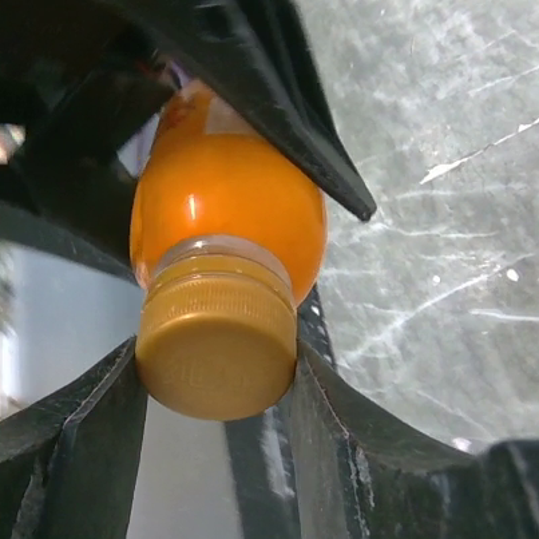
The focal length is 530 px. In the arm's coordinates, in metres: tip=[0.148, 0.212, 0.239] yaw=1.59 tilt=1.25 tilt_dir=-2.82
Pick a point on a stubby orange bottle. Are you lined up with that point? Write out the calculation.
Stubby orange bottle: at (228, 218)
Spot straight below the gripper: (489, 388)
Error right in the picture ≈ 0.015 m, after correcting for the viewing angle (in raw pixels, the point is left of the landing spot)
Error up in the picture ≈ 0.033 m
Picture right, in the arm's axes = (cos(yaw), sin(yaw)) = (cos(1.59), sin(1.59)) = (-0.019, 1.000)
Picture up, in the arm's axes = (-sin(yaw), cos(yaw)) = (-1.000, -0.019)
Move = error right * picture right + error up * picture up = 0.015 * (-0.019, 1.000) + 0.033 * (-1.000, -0.019) = (-0.033, 0.014) m
New position = tip + move = (0.148, 0.212) + (-0.033, 0.014) = (0.115, 0.226) m
Distance to move = sqrt((-0.033)^2 + 0.014^2) = 0.036 m
Lined up (within 0.02 m)? 0.036 >= 0.02, so no
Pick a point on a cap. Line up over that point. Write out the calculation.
Cap: at (218, 321)
Spot straight below the gripper: (489, 388)
Error right in the picture ≈ 0.024 m, after correcting for the viewing angle (in raw pixels, the point is left of the landing spot)
Error up in the picture ≈ 0.003 m
Picture right, in the arm's axes = (cos(yaw), sin(yaw)) = (cos(1.59), sin(1.59)) = (-0.019, 1.000)
Picture up, in the arm's axes = (-sin(yaw), cos(yaw)) = (-1.000, -0.019)
Move = error right * picture right + error up * picture up = 0.024 * (-0.019, 1.000) + 0.003 * (-1.000, -0.019) = (-0.003, 0.024) m
New position = tip + move = (0.148, 0.212) + (-0.003, 0.024) = (0.145, 0.236) m
Distance to move = sqrt((-0.003)^2 + 0.024^2) = 0.024 m
Already lined up (within 0.02 m)? 0.024 >= 0.02, so no
